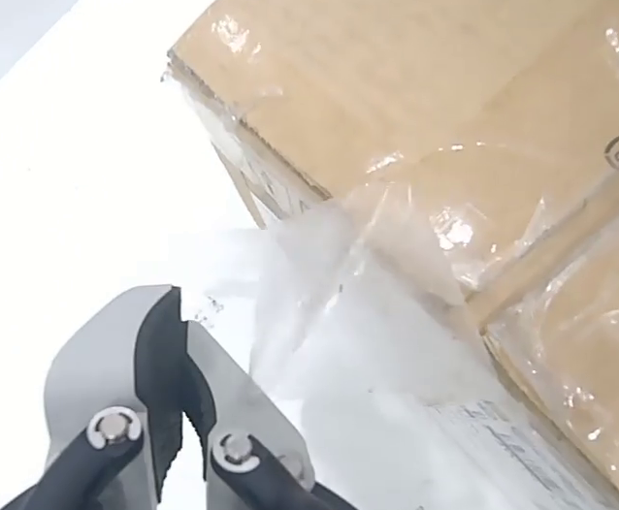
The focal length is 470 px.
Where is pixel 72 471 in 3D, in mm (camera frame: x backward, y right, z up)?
(-70, -40, -38)

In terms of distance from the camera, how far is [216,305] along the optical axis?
29.5 centimetres

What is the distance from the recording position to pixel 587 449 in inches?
4.37

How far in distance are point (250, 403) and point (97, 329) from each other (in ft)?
0.129

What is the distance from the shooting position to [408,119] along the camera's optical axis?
0.436 feet

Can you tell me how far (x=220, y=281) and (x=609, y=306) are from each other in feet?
0.715

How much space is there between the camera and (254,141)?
14.0cm

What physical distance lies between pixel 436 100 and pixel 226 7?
0.233 ft

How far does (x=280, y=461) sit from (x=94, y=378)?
4.3 centimetres

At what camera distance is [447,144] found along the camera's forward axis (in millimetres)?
129

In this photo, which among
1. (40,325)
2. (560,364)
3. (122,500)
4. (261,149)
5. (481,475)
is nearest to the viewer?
(122,500)

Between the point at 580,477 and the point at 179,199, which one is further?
the point at 179,199

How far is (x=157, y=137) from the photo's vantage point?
13.14 inches

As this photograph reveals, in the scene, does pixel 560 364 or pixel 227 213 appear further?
pixel 227 213

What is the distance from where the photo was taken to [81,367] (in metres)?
0.091

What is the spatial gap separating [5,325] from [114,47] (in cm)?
23.2

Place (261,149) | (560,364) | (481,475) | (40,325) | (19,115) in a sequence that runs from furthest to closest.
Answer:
(19,115), (40,325), (481,475), (261,149), (560,364)

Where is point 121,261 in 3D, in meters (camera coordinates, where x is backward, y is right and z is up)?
(-0.308, -0.128, -0.002)

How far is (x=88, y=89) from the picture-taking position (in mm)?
351

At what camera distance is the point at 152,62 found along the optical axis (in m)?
0.351

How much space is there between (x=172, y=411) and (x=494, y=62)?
0.117 m

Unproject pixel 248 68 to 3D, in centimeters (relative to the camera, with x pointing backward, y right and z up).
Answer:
(-14.4, -1.8, 5.4)

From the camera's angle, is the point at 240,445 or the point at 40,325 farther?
the point at 40,325
